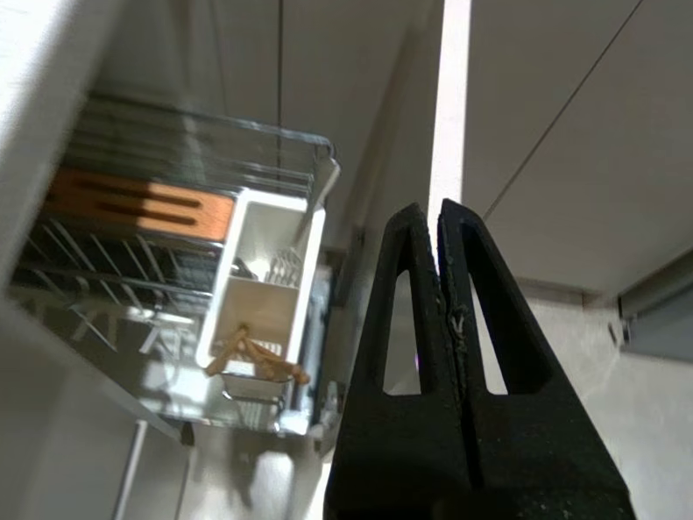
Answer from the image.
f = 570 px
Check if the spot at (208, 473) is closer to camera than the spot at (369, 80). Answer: no
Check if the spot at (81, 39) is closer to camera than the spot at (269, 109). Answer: yes
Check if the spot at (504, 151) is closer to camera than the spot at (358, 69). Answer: no
